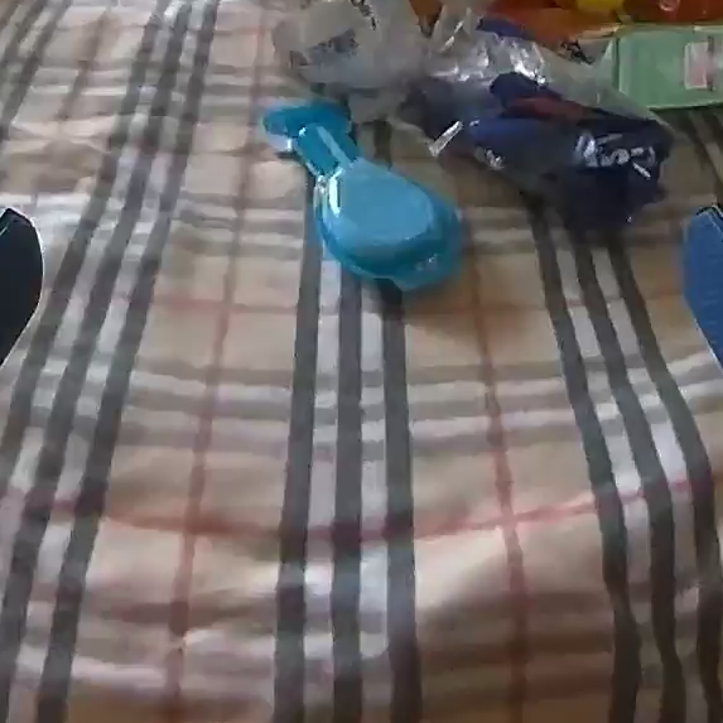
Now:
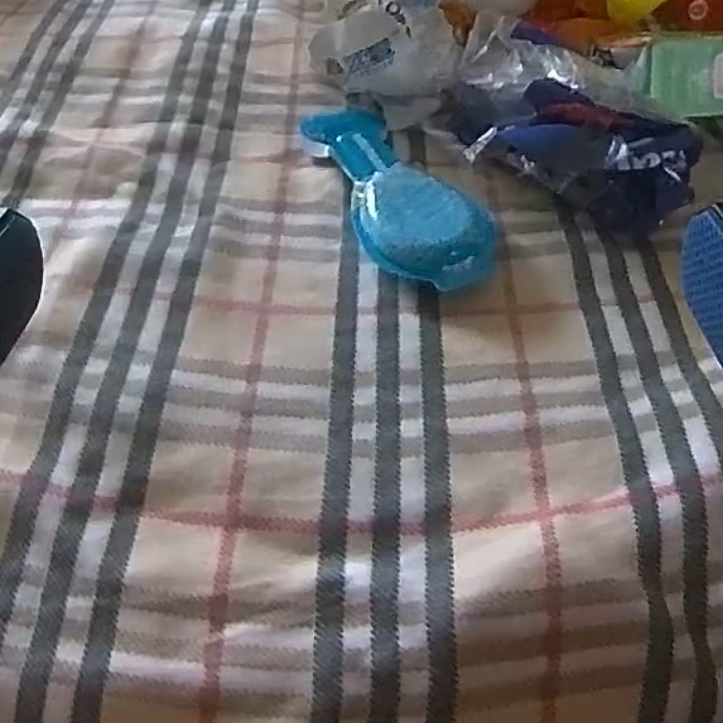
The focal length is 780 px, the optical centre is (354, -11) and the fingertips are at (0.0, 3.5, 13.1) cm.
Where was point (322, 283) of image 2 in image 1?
[283, 281]
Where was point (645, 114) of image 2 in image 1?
[613, 109]
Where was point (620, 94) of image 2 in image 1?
[588, 88]
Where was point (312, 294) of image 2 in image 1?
[273, 293]
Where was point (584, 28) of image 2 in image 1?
[553, 19]
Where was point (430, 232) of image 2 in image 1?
[394, 230]
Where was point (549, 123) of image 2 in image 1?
[516, 117]
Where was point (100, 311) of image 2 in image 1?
[58, 310]
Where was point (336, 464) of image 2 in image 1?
[297, 468]
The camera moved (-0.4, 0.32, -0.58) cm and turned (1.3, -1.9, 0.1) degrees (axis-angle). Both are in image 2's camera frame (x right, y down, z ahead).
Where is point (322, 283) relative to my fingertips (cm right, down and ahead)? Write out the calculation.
In image 1: (283, 281)
Lens distortion: large, but it has little effect on this depth
With the camera's turn undone = (283, 281) rotated by (-1.3, 1.9, -0.1) degrees = (309, 301)
Parallax in y = 301 - 283 = 18 px
Pixels from centre = 301 - (-11) = 312 px
Depth = (focal length * move down - pixels from centre * move ahead) / parallax = (780 * 0.32 - 312 * (-0.58)) / 18 = (249.6 - (-180.96)) / 18 = 430.56 / 18 = 23.9 cm
Right of the camera: about -1.0 cm
Down from the camera: about 9.5 cm
Offset = (right, down, depth) - fingertips = (-1.0, 9.5, 23.9) - (0.0, 3.5, 13.1) = (-1.0, 6.0, 10.8) cm
If I closed now, would that point be between the fingertips? no
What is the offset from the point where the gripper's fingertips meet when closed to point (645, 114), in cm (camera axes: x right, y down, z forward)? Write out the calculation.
In image 1: (613, 109)
Lens distortion: too large to triangulate
Depth: about 25.9 cm
Right of the camera: about 10.3 cm
Down from the camera: about 4.4 cm
Offset = (right, down, depth) - fingertips = (10.3, 4.4, 25.9) - (0.0, 3.5, 13.1) = (10.3, 0.9, 12.8) cm
If I closed now, would that point be between the fingertips? no
